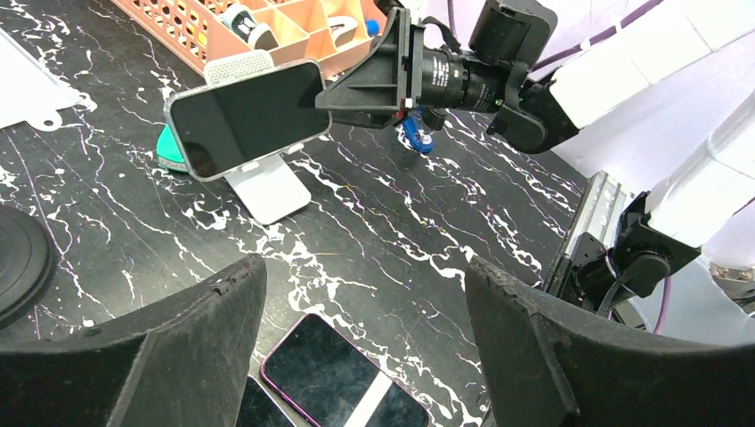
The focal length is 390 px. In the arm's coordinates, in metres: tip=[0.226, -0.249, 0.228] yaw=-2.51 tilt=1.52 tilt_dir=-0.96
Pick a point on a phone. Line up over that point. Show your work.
Phone: at (242, 120)
Where the gripper would land: (271, 384)
Gap right in the image ≈ -0.070 m
Gap up in the image ≈ 0.195 m
Image right, in the arm's axes = (cos(yaw), sin(yaw)) = (cos(-2.51), sin(-2.51)) = (-0.807, -0.590)
Image up, in the arm's axes = (-sin(yaw), cos(yaw)) = (0.590, -0.807)
Move = gap right × image right + gap up × image up = -0.070 × (-0.807, -0.590) + 0.195 × (0.590, -0.807) = (0.172, -0.116) m
Goal = tip + move = (0.226, -0.249) + (0.172, -0.116) = (0.398, -0.365) m
Distance to move = √(0.172² + (-0.116)²) = 0.207 m
Lined up to begin with (within 0.02 m)? 0.207 ≥ 0.02, so no
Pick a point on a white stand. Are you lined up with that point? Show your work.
White stand: at (268, 187)
Where the gripper would land: (271, 384)
Gap right in the image ≈ -0.033 m
Gap up in the image ≈ 0.197 m
Image right, in the arm's axes = (cos(yaw), sin(yaw)) = (cos(-2.51), sin(-2.51)) = (-0.807, -0.590)
Image up, in the arm's axes = (-sin(yaw), cos(yaw)) = (0.590, -0.807)
Move = gap right × image right + gap up × image up = -0.033 × (-0.807, -0.590) + 0.197 × (0.590, -0.807) = (0.143, -0.140) m
Goal = tip + move = (0.226, -0.249) + (0.143, -0.140) = (0.369, -0.389) m
Distance to move = √(0.143² + (-0.140)²) = 0.200 m
Lined up (within 0.02 m)? 0.200 ≥ 0.02, so no
